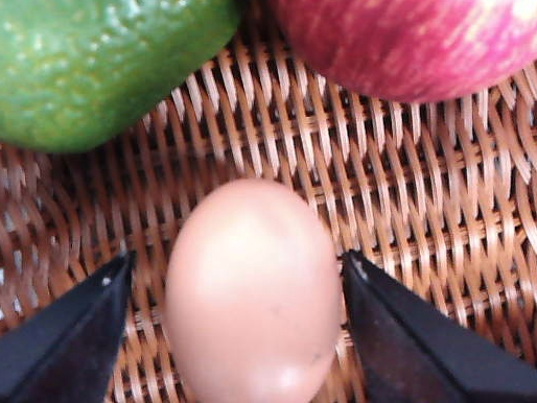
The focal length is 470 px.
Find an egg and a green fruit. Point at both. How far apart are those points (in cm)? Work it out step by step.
Egg: pixel (253, 306), depth ≈ 10.6 cm
Green fruit: pixel (69, 12), depth ≈ 8.6 cm
Gap across the image ≈ 6.9 cm
Depth gap = 10.6 - 8.6 = 2.0 cm
Straight-line distance = sqrt(gap across the image^2 + depth gap^2) = sqrt(6.9^2 + 2.0^2) = 7.2 cm
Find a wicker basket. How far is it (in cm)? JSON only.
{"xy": [445, 189], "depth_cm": 14.3}
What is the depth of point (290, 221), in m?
0.111
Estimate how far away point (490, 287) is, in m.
0.142
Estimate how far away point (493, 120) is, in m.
0.138
